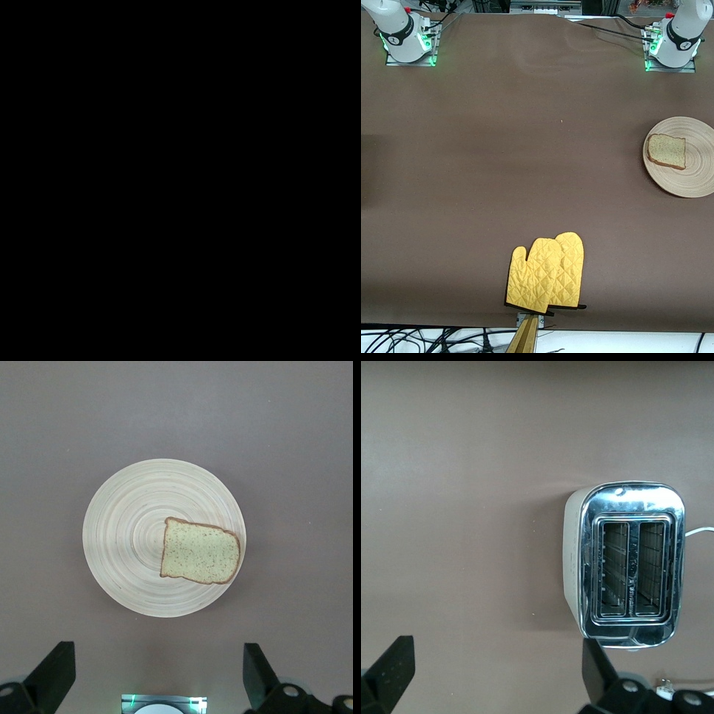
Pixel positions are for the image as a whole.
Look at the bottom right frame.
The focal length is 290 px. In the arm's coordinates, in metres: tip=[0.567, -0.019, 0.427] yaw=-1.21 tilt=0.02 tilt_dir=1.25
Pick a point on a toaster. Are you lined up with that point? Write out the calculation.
Toaster: at (631, 561)
Going straight down, the gripper lands at: (515, 547)
Offset right in the picture ≈ 0.173 m
Offset up in the picture ≈ 0.000 m
Picture right, in the arm's axes = (cos(yaw), sin(yaw)) = (cos(-1.21), sin(-1.21)) = (0.353, -0.936)
Picture up, in the arm's axes = (-sin(yaw), cos(yaw)) = (0.936, 0.353)
Move = offset right × picture right + offset up × picture up = 0.173 × (0.353, -0.936) + 0.000 × (0.936, 0.353) = (0.061, -0.162) m
Goal = tip + move = (0.567, -0.019) + (0.061, -0.162) = (0.628, -0.181) m
Length of the move = √(0.061² + (-0.162)²) = 0.173 m
Lined up (within 0.02 m)? 0.173 ≥ 0.02, so no
